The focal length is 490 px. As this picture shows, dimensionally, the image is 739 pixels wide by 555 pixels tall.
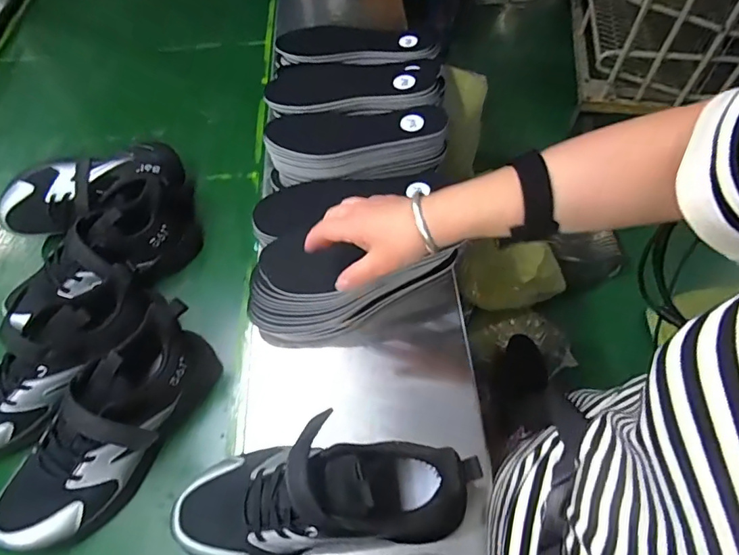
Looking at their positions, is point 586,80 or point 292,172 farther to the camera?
point 586,80

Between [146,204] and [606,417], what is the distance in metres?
0.51

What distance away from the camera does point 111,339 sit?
499mm

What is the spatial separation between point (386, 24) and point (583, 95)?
762 millimetres

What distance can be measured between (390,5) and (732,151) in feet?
2.97

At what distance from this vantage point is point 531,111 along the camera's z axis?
5.712ft

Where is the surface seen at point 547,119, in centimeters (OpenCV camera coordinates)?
(61.5, -55.0, 172.0)

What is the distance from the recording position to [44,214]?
0.58m

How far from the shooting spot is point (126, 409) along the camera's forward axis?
444 mm

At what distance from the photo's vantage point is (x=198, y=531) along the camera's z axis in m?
0.40

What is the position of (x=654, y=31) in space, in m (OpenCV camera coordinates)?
(0.745, -0.648, 1.313)

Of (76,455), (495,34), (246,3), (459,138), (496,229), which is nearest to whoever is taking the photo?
(496,229)

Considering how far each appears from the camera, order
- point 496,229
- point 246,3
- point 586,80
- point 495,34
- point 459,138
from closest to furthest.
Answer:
point 496,229
point 246,3
point 459,138
point 586,80
point 495,34

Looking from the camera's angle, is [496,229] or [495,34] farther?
[495,34]

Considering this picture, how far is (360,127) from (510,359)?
70.0cm

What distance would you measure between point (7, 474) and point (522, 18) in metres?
2.26

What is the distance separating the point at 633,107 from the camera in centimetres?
146.7

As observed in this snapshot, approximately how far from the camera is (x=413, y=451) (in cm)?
39.8

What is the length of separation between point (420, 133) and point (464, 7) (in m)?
1.84

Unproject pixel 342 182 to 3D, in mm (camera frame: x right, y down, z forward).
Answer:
(-33, -114, 578)

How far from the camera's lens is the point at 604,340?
155.5cm

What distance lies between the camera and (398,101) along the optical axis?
1.973 ft

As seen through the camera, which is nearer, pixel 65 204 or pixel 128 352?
pixel 128 352
